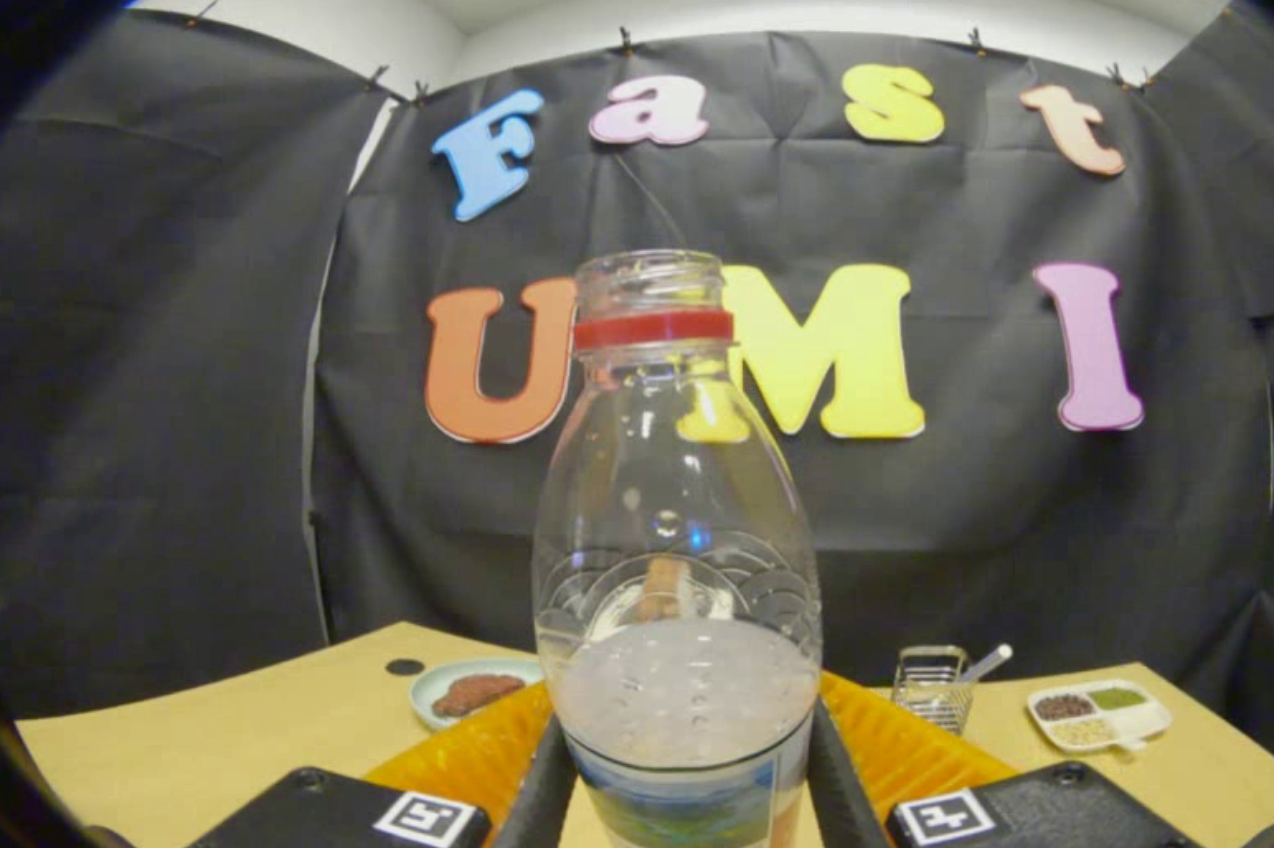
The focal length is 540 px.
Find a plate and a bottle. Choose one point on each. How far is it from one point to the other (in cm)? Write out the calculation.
Plate: pixel (520, 667), depth ≈ 64.3 cm
Bottle: pixel (675, 563), depth ≈ 9.1 cm
Difference across the image ≈ 36.1 cm
Depth difference = 64.3 − 9.1 = 55.2 cm
Straight-line distance = √(difference across the image² + depth difference²) = √(36.1² + 55.2²) = 66.0 cm
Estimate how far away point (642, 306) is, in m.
0.092
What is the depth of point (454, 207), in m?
0.951
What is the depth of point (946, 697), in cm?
43.2
